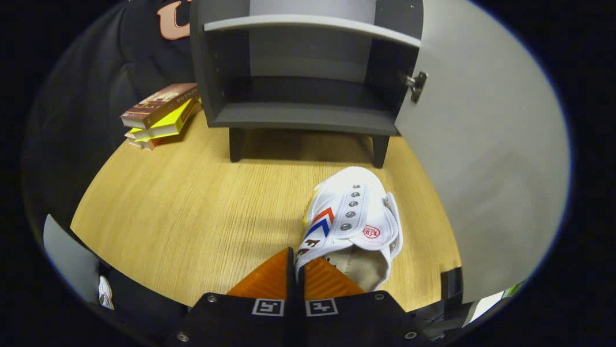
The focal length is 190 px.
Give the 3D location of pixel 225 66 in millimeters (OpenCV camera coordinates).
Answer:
(-156, -237, 282)

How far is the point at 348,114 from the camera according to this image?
1.036 feet

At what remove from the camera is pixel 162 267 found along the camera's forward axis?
20.7 cm

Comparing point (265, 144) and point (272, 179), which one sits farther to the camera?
point (265, 144)

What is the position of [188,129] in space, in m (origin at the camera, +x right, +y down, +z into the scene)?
(-0.335, -0.143, 0.444)

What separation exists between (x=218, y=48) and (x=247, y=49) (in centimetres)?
19.7

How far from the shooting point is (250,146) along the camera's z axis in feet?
1.318

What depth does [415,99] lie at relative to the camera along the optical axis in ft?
0.749

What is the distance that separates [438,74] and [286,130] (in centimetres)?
35.9

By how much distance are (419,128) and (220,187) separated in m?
0.353

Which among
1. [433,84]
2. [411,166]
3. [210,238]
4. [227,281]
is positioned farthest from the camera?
[411,166]

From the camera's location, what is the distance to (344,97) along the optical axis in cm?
37.0

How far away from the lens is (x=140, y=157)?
364mm

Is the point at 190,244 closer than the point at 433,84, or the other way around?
the point at 433,84

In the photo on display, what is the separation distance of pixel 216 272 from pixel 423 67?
46.1 centimetres

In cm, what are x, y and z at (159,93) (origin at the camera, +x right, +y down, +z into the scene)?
(-48.9, -30.7, 42.8)

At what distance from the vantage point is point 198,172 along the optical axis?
1.132 ft

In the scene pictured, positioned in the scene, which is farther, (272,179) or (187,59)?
(187,59)

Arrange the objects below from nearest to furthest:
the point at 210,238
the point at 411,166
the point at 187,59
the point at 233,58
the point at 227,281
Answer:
the point at 227,281 → the point at 210,238 → the point at 233,58 → the point at 411,166 → the point at 187,59

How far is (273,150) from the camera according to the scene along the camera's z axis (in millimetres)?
396

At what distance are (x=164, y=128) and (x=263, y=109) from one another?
0.283m

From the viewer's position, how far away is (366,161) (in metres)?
0.392

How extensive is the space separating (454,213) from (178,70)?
3.310ft
